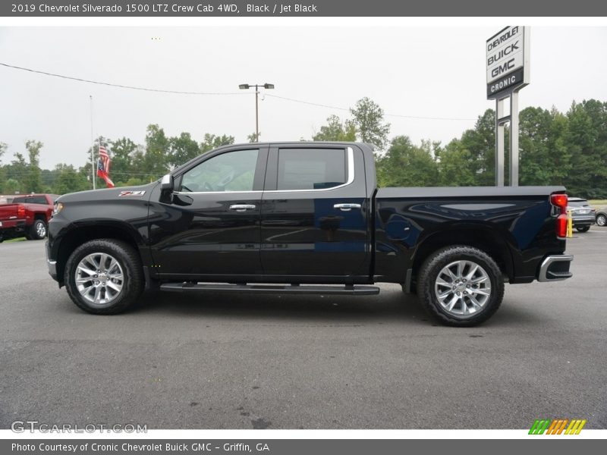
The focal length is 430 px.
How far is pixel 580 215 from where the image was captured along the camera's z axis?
16.8m

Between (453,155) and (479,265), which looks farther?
(453,155)

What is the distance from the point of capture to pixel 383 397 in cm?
291

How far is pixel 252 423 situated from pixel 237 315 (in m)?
2.42

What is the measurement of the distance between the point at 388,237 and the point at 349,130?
45.1 meters

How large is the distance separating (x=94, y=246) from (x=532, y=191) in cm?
482

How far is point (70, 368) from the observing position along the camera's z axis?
340 centimetres

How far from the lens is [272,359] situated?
3611 mm

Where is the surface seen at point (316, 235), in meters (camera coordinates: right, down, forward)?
(0.14, 0.09, 4.58)

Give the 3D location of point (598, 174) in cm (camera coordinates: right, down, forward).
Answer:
(4461, -810, 6450)

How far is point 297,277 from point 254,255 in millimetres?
529

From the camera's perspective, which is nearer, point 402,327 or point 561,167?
point 402,327

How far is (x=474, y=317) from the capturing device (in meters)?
4.45

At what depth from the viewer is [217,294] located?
19.8 feet

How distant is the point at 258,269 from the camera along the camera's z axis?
4738 millimetres

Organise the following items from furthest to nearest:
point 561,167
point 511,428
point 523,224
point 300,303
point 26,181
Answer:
point 26,181 → point 561,167 → point 300,303 → point 523,224 → point 511,428

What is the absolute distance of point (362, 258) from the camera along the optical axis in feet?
15.0

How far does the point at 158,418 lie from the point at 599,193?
76.4m

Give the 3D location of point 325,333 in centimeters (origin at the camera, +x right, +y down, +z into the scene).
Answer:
(23, 107, 431)

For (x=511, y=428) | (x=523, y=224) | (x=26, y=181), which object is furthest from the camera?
(x=26, y=181)

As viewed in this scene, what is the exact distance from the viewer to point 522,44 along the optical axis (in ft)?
36.0

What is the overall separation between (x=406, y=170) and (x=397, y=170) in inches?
52.1
